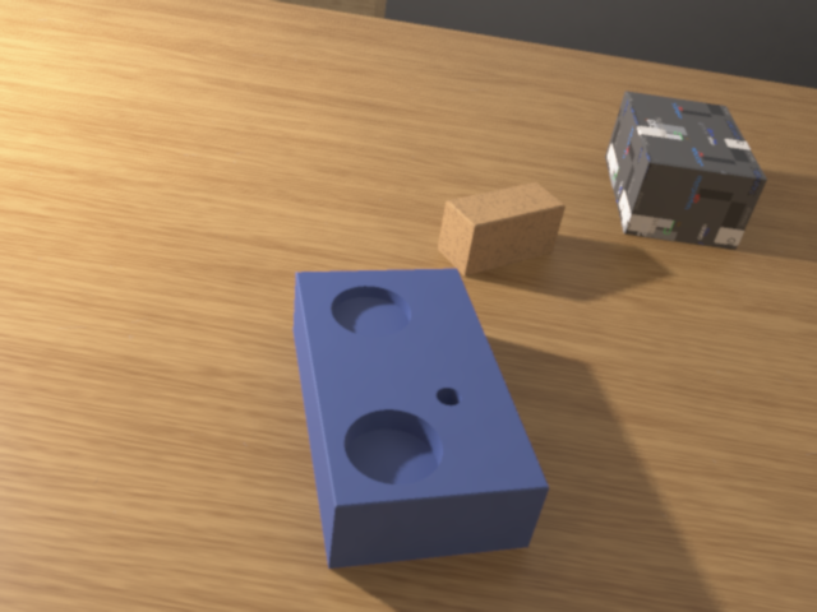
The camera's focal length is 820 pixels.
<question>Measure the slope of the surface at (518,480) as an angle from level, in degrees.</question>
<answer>~0 deg</answer>
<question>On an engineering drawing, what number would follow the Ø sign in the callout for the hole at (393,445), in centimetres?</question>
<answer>~3.3 cm</answer>
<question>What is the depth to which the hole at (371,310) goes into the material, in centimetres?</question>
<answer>~0.6 cm</answer>
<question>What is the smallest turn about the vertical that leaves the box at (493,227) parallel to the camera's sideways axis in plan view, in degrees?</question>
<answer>~31 deg</answer>
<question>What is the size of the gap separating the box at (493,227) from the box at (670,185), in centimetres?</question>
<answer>~5.2 cm</answer>
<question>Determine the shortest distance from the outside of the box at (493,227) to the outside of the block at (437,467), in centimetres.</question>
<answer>~4.0 cm</answer>
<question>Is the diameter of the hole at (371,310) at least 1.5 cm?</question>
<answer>yes</answer>
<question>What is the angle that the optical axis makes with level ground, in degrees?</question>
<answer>~38 deg</answer>
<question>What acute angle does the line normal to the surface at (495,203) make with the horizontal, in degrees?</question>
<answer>~90 deg</answer>
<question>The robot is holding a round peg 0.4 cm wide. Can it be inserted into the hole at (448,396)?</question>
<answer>yes</answer>
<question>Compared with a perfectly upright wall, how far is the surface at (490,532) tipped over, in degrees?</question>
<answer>~0 deg</answer>
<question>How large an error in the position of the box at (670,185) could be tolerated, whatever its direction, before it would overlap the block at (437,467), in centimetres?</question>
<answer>~14.1 cm</answer>
